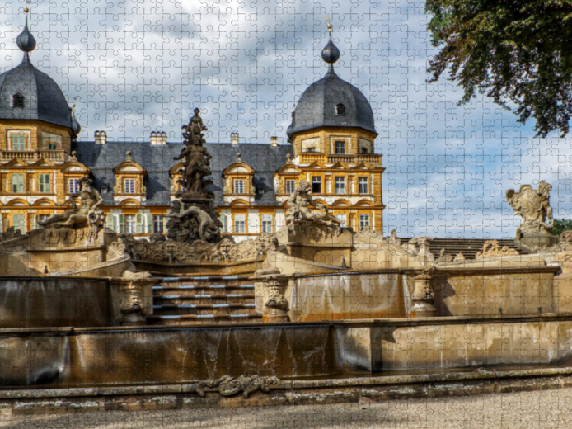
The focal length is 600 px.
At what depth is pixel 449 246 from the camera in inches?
1240

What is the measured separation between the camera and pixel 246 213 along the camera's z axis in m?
73.5

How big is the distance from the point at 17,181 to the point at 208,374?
64.9 metres

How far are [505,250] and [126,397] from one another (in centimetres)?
1482

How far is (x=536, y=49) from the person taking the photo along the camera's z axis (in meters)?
14.4

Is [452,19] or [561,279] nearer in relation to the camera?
[561,279]

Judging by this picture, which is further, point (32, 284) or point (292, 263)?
point (292, 263)

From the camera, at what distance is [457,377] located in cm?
1010

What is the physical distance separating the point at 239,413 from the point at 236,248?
37.1 feet

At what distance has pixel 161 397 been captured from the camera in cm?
925

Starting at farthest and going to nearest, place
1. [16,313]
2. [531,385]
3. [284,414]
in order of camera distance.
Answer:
[16,313] → [531,385] → [284,414]

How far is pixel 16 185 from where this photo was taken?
68.8 meters

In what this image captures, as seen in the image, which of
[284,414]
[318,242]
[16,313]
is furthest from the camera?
[318,242]

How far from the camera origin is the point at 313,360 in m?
11.1

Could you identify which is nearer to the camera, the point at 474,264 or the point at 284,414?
the point at 284,414

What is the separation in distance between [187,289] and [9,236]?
21.2 feet

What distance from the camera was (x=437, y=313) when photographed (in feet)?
46.3

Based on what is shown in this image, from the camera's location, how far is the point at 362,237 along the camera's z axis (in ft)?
67.4

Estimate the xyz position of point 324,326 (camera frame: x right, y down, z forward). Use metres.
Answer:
(0.71, 2.09, 11.10)

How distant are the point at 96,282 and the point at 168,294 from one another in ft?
7.26

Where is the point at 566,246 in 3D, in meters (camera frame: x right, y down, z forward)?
(7.14, 0.81, 15.18)

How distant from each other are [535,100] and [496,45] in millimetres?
3349

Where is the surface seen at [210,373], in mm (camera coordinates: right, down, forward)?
(-1342, 2823, 10554)
